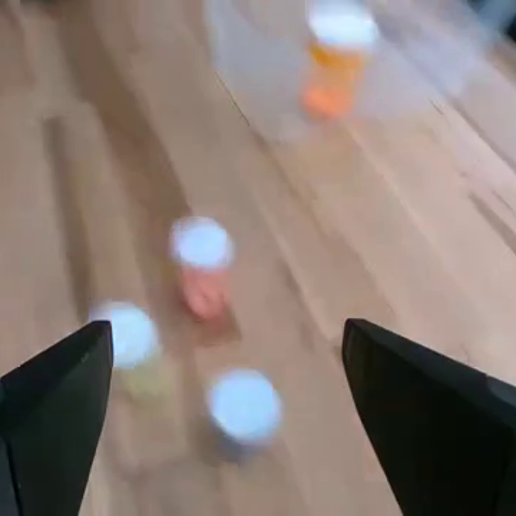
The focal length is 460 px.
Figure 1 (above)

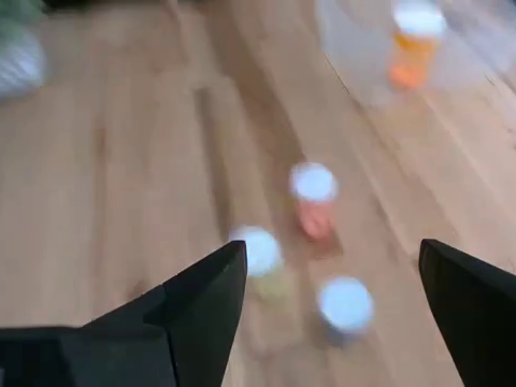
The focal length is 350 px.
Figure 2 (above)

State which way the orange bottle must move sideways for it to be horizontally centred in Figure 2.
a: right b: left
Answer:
b: left
